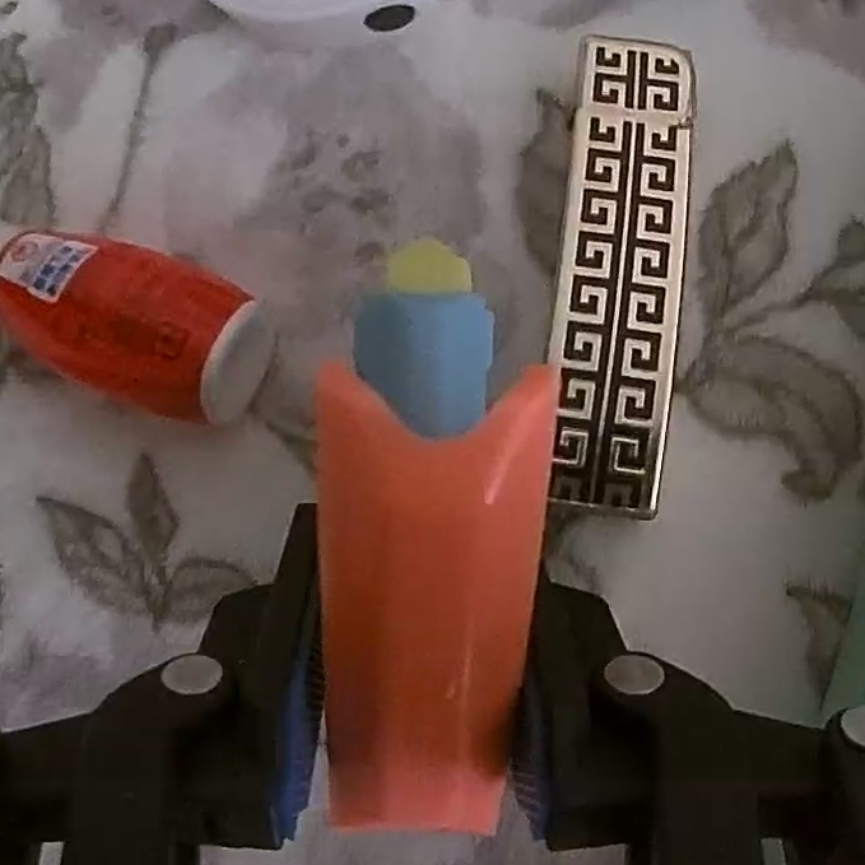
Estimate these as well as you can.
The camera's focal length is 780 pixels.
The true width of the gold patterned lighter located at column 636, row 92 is 0.8 inches.
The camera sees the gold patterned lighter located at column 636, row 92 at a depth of 4.8 inches.
